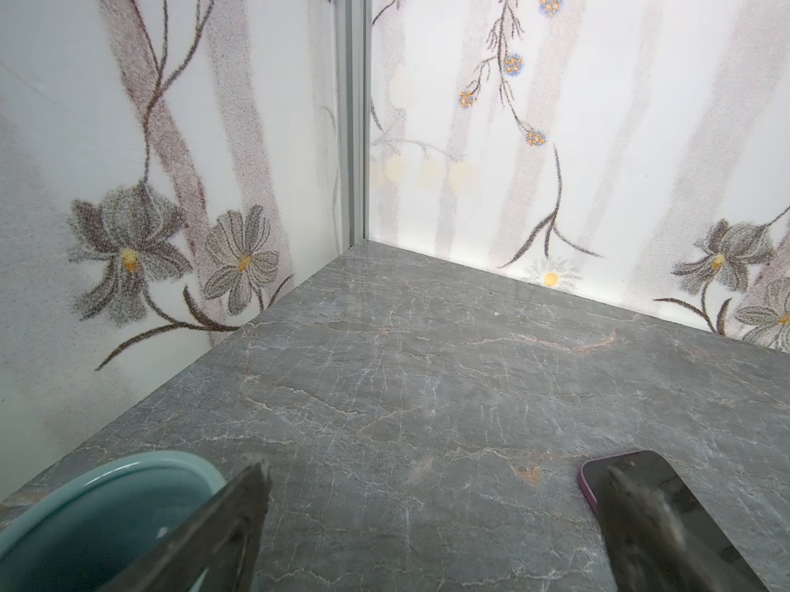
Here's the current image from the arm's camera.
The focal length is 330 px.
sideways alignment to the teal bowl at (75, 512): Left: 13.6cm
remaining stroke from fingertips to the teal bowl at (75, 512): 1.9cm
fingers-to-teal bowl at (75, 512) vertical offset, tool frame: Down: 4.0cm
